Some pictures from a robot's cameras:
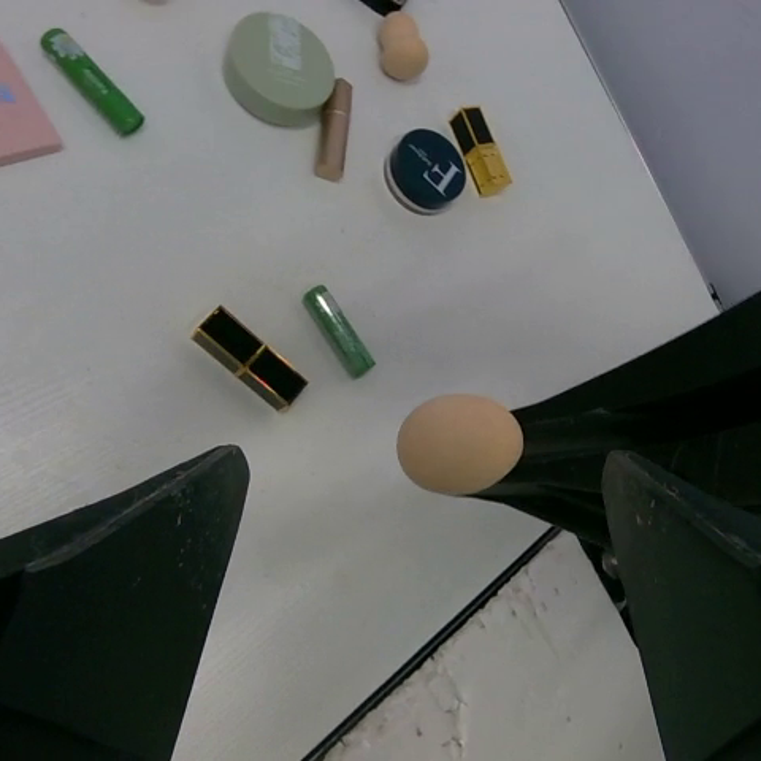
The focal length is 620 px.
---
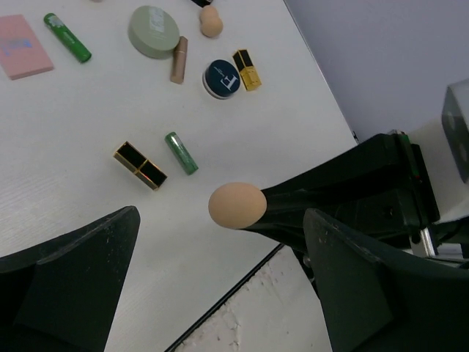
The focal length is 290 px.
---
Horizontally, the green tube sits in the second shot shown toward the left.
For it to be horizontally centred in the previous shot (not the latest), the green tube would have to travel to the right.
